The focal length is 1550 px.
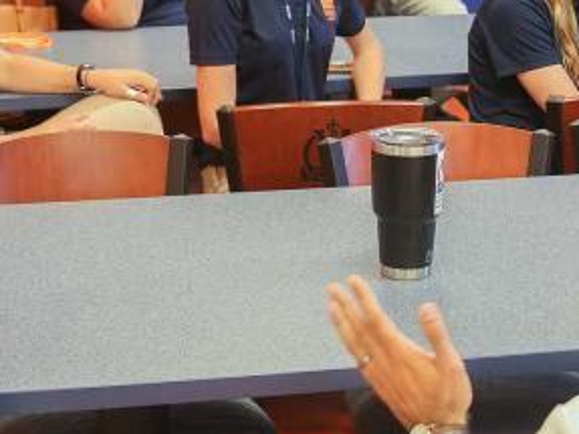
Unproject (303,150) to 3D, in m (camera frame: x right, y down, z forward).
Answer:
(0.03, -0.13, 3.07)

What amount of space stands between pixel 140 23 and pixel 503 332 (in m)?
3.04

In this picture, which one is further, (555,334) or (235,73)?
(235,73)

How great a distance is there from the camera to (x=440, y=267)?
2349 millimetres

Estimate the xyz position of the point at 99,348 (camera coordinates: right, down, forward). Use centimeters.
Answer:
(-25, 17, 206)

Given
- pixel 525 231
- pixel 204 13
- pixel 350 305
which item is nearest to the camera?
pixel 350 305

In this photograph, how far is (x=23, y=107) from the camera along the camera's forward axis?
3.90 metres

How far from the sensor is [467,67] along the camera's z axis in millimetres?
4094

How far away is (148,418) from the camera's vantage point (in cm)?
230

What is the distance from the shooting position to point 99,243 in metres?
2.47

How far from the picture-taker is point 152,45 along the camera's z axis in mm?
4399

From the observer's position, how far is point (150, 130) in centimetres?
381

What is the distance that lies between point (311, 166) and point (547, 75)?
77 centimetres

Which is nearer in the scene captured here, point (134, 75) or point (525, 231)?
point (525, 231)

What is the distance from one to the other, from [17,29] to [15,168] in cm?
199

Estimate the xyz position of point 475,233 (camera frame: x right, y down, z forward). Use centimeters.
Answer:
(30, 3, 251)

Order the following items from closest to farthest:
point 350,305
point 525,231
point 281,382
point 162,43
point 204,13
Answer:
point 350,305, point 281,382, point 525,231, point 204,13, point 162,43

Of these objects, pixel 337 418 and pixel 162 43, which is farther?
pixel 162 43

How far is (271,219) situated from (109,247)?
11.4 inches

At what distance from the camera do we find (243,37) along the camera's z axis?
368cm

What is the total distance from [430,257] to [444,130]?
0.67m

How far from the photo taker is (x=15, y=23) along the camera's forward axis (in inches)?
187

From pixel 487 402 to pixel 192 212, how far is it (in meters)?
0.58
